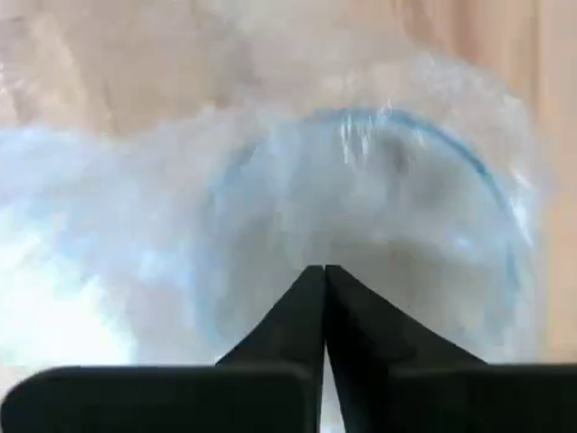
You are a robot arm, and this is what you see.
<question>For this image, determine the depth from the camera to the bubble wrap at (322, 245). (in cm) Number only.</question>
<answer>20.6</answer>
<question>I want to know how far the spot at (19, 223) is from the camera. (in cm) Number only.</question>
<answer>20.8</answer>
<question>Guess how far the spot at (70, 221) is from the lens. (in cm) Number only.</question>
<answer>20.7</answer>
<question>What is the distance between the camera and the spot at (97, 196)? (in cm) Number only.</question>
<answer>20.3</answer>
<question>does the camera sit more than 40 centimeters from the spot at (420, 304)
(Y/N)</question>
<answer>N.</answer>
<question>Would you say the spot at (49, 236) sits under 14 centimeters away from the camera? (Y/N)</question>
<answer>N.</answer>
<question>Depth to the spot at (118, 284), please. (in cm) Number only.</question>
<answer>21.5</answer>
